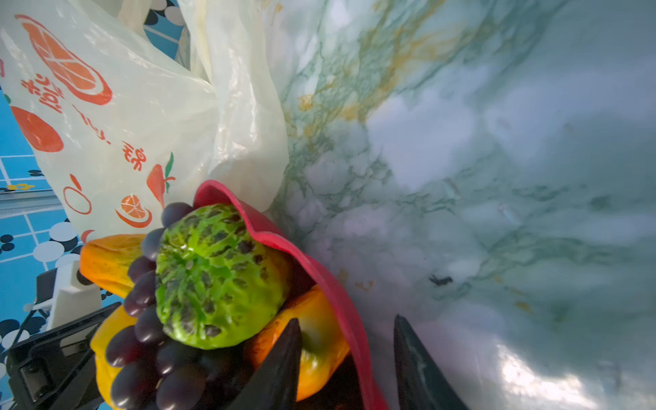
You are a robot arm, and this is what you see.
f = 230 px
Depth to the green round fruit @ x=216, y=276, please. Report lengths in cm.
roughly 10.5 cm

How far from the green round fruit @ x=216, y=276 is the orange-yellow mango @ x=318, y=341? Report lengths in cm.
roughly 5.4 cm

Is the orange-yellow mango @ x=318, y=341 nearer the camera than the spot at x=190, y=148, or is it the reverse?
the orange-yellow mango @ x=318, y=341

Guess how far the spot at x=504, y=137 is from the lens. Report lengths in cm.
roughly 8.0 cm

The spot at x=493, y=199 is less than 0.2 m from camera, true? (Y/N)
Y

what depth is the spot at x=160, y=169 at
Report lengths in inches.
roughly 8.0 in

